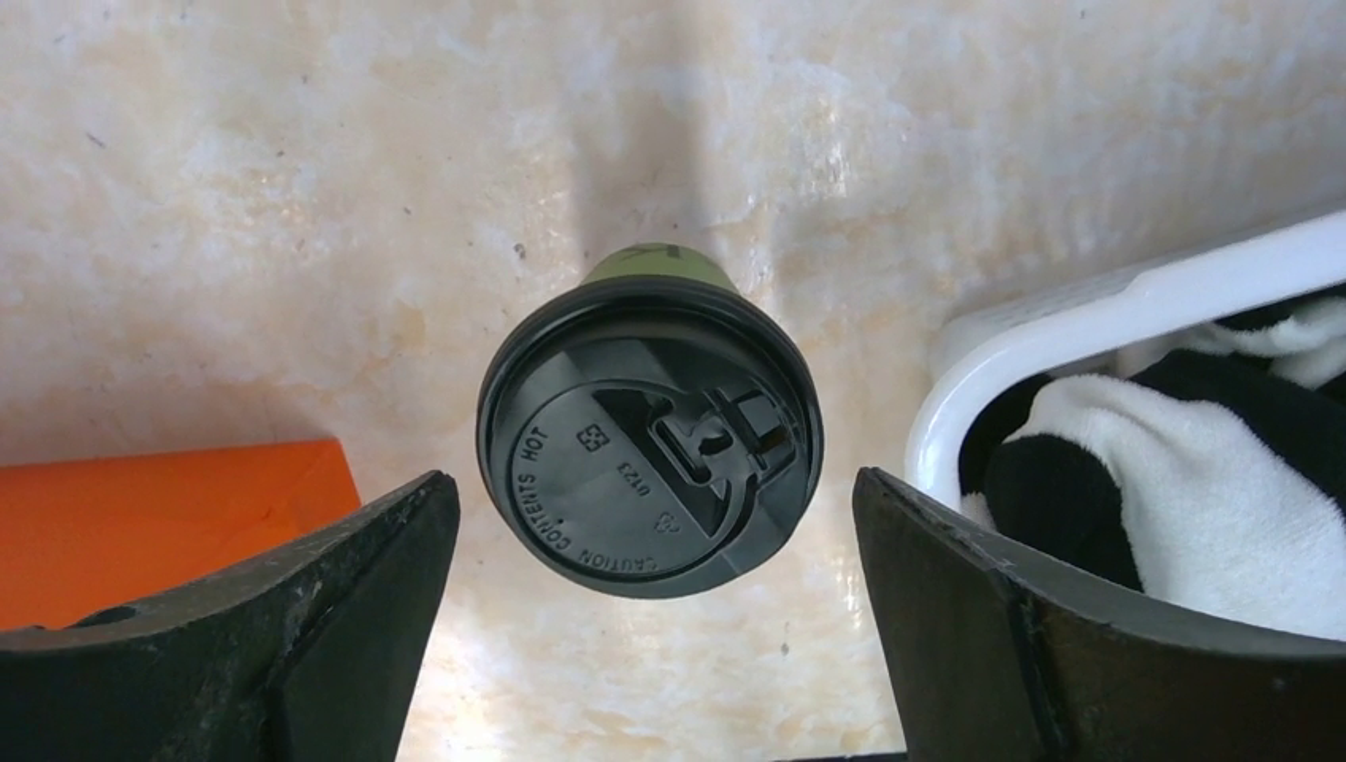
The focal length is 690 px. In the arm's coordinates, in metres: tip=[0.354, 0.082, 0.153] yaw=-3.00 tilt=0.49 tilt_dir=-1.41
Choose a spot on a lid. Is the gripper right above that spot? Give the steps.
Lid: pixel (653, 437)
Where the gripper would land: (657, 446)
Offset right in the picture ≈ -0.001 m
Offset up in the picture ≈ 0.002 m
Picture right, in the arm's axes = (cos(yaw), sin(yaw)) = (cos(-3.00), sin(-3.00)) = (-0.990, -0.141)
Picture up, in the arm's axes = (-sin(yaw), cos(yaw)) = (0.141, -0.990)
Move = offset right · picture right + offset up · picture up = -0.001 · (-0.990, -0.141) + 0.002 · (0.141, -0.990) = (0.001, -0.002) m
Goal = tip + move = (0.354, 0.082) + (0.001, -0.002) = (0.355, 0.080) m
Distance to move = √(0.001² + (-0.002)²) = 0.002 m
Lined up (within 0.02 m)? 0.002 < 0.02, so yes
